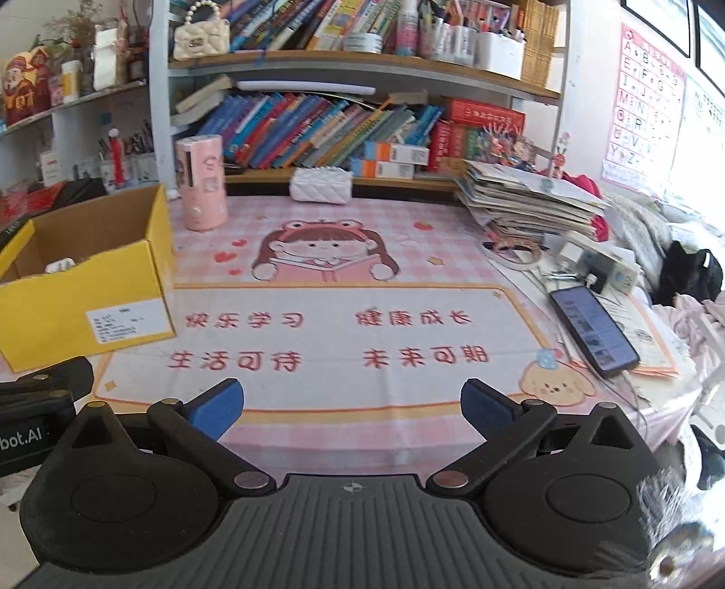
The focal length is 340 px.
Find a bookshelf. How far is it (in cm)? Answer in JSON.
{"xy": [362, 68], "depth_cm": 66.3}
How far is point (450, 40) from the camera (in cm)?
52.6
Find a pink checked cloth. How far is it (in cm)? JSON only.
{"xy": [362, 217], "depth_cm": 63.2}
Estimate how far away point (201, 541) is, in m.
0.039
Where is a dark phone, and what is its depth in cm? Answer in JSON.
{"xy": [594, 330], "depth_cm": 35.8}
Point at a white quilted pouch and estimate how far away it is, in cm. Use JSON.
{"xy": [321, 184], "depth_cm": 64.4}
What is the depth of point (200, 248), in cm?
49.9
